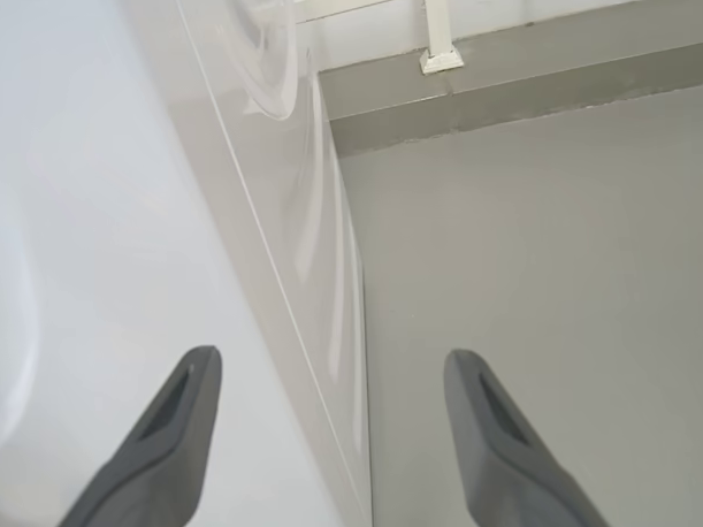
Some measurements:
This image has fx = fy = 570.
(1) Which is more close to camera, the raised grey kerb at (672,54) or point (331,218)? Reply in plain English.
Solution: It's point (331,218).
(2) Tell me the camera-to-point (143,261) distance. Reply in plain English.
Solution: Somewhere near 21.3 centimeters.
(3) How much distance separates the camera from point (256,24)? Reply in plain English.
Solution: Somewhere near 32.0 centimeters.
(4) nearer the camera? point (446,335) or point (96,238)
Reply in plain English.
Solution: Point (96,238) is nearer the lens.
